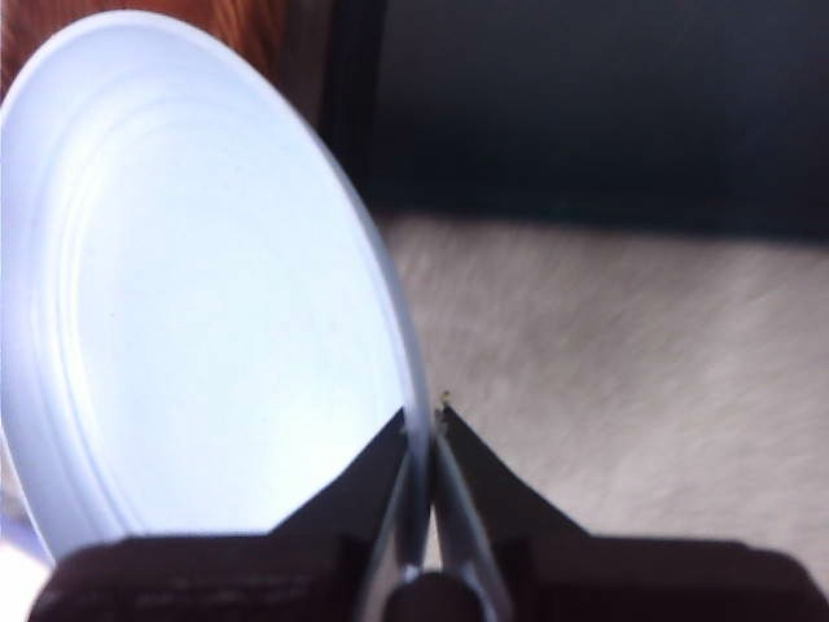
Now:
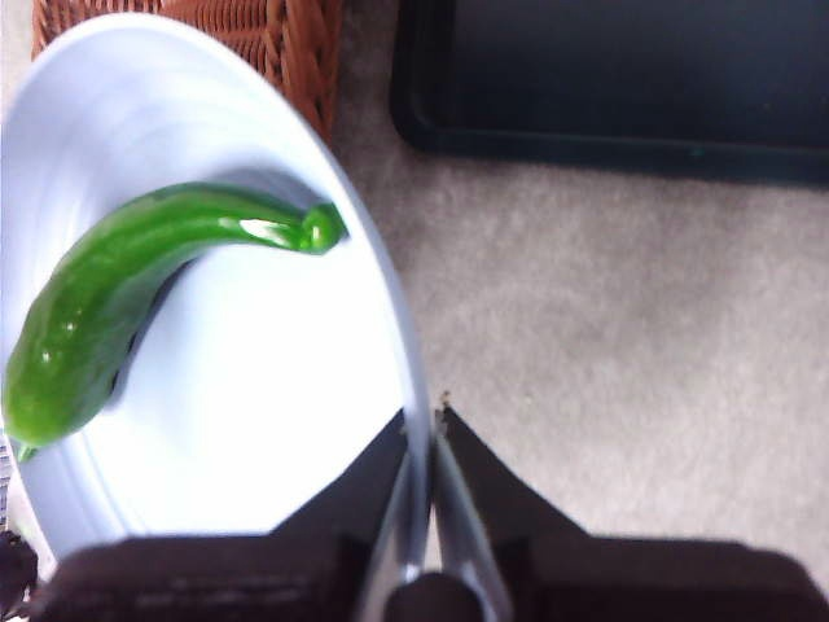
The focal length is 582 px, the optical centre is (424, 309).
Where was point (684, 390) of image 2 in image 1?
[563, 402]
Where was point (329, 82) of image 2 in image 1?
hidden
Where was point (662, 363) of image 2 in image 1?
[545, 380]
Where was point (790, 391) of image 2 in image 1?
[645, 400]
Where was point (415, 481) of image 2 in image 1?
on the gripper
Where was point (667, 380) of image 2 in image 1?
[550, 394]
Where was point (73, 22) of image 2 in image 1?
hidden
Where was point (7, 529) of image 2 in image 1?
out of view
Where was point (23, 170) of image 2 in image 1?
out of view
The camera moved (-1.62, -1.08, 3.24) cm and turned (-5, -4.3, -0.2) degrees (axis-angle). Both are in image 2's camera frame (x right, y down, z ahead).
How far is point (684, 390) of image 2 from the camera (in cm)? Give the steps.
Same point in image 1: (563, 402)
Lens distortion: small
Without the rotation = (563, 402) rotated by (5, 4.3, 0.2) degrees = (608, 352)
Parallax in x = 608 - 684 = -76 px
Pixels from centre = 608 - 424 = 184 px
Depth = (focal length · move right - pixels from centre · move ahead) / parallax = (582 · (-1.62) - 184 · 3.24) / (-76) = (-942.84 - 596.16) / (-76) = -1539 / (-76) = 20.2 cm
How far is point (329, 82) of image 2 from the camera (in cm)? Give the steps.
Same point in image 1: hidden, so can't triangulate
Depth ≈ 26.4 cm
